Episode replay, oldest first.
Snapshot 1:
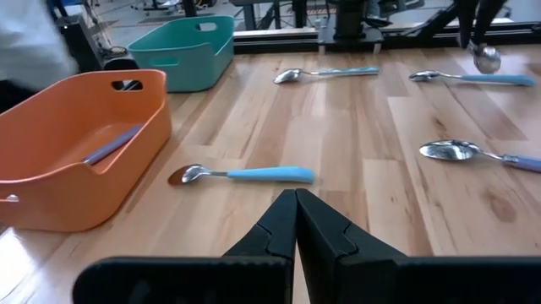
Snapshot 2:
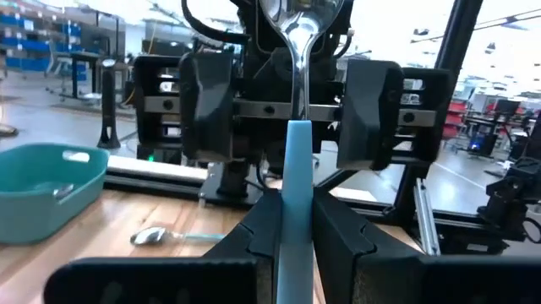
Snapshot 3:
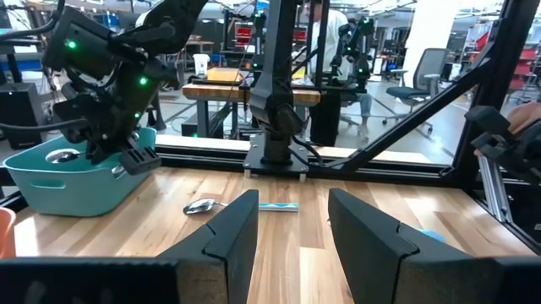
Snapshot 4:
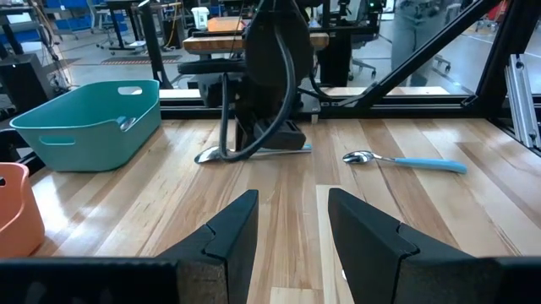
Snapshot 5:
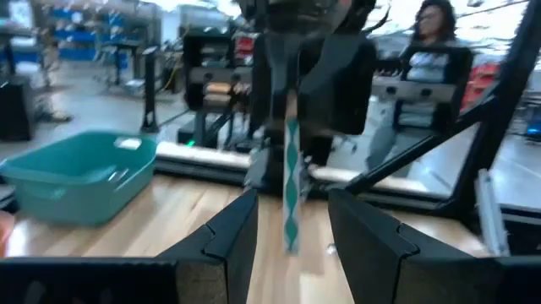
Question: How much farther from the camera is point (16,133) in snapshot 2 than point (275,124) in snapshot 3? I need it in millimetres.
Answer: 2446 mm.

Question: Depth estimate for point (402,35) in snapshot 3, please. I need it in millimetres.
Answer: 4062 mm.

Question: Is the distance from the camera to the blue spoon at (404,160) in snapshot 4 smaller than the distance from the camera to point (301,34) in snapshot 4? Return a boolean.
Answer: False

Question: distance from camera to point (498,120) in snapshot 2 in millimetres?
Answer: 4639 mm.

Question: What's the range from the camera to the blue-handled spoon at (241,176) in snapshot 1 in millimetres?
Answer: 281 mm.

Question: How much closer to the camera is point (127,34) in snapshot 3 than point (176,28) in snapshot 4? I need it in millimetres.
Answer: 4441 mm.

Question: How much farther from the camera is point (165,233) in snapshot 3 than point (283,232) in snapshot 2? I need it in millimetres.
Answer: 272 mm.

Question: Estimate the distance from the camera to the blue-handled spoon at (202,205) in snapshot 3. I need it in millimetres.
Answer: 419 mm.

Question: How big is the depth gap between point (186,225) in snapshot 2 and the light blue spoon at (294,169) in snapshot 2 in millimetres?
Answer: 356 mm.

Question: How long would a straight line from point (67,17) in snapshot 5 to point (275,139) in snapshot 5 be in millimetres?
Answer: 5434 mm.

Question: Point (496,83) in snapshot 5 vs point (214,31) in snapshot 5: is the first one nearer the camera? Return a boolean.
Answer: False

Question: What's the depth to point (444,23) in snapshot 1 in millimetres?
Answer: 503 mm.

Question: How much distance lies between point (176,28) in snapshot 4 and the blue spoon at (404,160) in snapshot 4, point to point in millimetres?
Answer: 5269 mm.

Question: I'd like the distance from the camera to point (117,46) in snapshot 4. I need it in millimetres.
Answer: 5105 mm.

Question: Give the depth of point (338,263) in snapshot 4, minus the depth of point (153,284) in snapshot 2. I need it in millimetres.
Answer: 215 mm.

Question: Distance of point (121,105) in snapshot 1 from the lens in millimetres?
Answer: 371 mm.

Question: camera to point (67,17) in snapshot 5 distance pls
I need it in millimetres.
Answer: 4292 mm.

